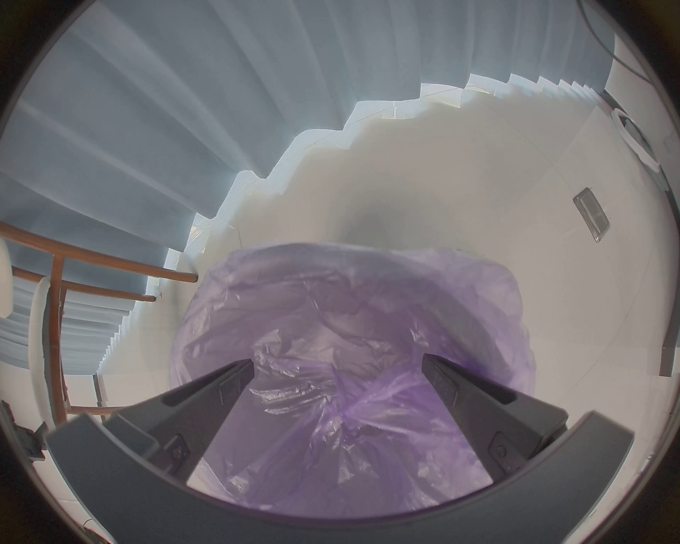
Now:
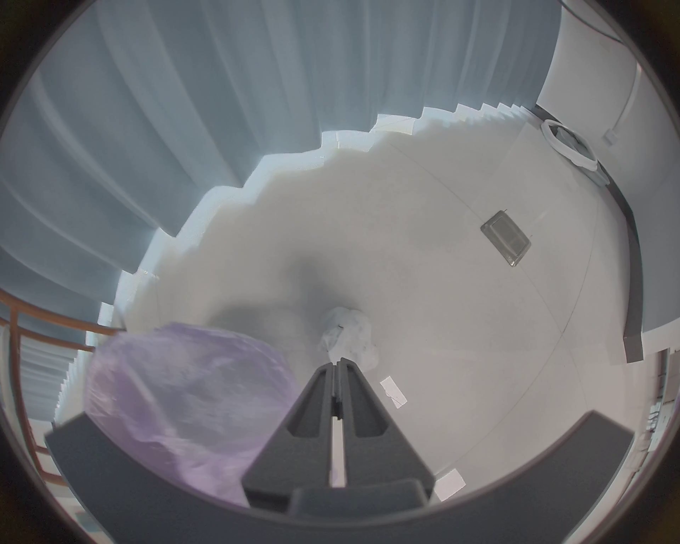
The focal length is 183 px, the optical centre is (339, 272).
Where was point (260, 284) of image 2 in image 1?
[373, 224]
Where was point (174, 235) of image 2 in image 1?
[264, 176]
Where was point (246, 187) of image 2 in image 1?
[344, 130]
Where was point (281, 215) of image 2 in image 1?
[388, 159]
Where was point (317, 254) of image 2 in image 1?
[433, 198]
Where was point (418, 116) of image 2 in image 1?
[505, 81]
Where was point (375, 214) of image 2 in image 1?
[484, 168]
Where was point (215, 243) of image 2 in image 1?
[313, 184]
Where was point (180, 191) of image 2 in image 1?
[273, 131]
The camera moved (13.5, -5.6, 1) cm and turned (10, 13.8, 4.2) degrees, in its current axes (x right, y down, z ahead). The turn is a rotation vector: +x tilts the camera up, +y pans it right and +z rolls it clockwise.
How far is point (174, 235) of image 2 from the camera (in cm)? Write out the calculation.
In image 1: (264, 176)
Lens distortion: too large to triangulate
Depth by eye ≈ 37.5 cm
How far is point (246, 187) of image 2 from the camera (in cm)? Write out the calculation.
In image 1: (344, 130)
Lens distortion: too large to triangulate
Depth by eye ≈ 46.4 cm
